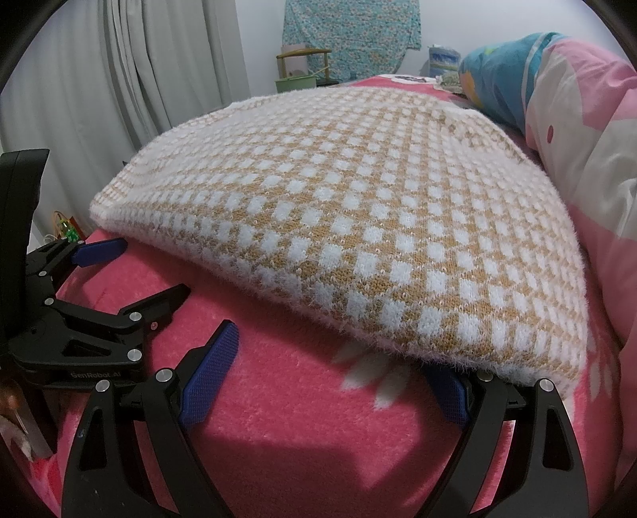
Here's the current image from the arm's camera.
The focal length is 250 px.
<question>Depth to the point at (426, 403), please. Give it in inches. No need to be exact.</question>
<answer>3 in</answer>
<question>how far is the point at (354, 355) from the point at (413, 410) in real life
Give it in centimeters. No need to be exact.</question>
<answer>4 cm</answer>
